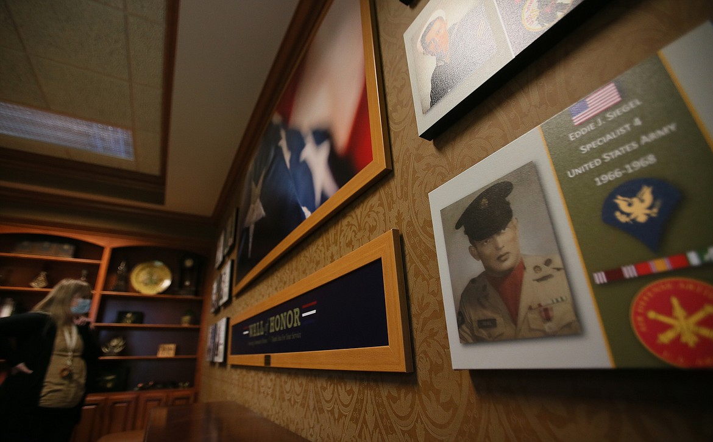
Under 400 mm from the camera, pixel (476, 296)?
no
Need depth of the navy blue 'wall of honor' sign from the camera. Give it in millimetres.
1403 mm.
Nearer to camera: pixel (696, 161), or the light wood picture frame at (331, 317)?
Closer: pixel (696, 161)
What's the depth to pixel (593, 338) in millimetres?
It's about 651 mm away.
